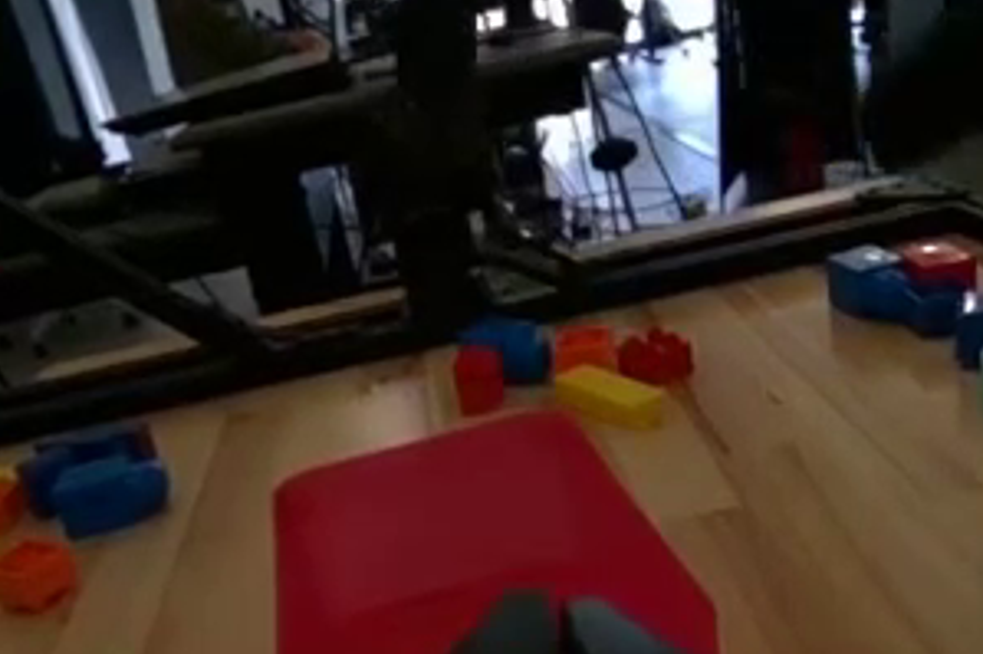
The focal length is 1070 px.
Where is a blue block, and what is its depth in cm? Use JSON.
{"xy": [110, 494], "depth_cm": 58.8}
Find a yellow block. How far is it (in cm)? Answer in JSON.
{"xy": [599, 392], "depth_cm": 58.9}
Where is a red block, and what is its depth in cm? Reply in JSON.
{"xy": [31, 576], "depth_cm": 52.7}
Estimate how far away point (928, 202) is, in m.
0.796
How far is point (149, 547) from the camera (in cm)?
57.0
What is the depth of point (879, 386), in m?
0.558
